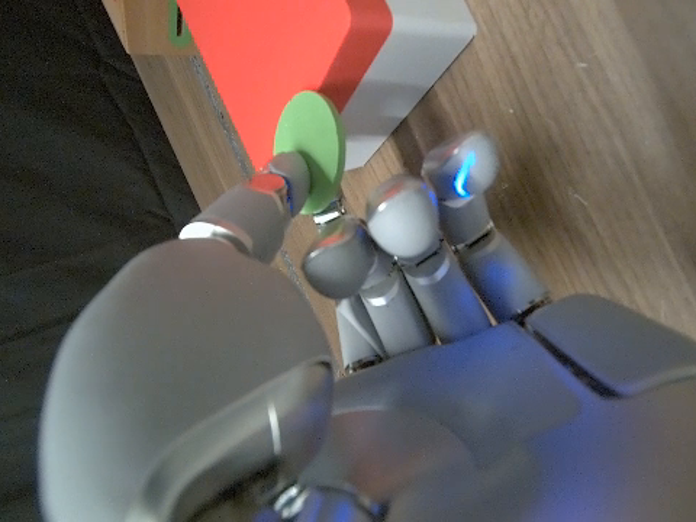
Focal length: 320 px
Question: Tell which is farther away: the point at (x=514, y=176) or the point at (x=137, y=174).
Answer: the point at (x=137, y=174)

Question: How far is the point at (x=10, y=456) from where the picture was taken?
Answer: 49.3 cm

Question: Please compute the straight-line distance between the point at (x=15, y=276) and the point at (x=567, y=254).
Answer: 72.7 cm

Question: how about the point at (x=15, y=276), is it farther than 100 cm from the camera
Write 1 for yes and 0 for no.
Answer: 0

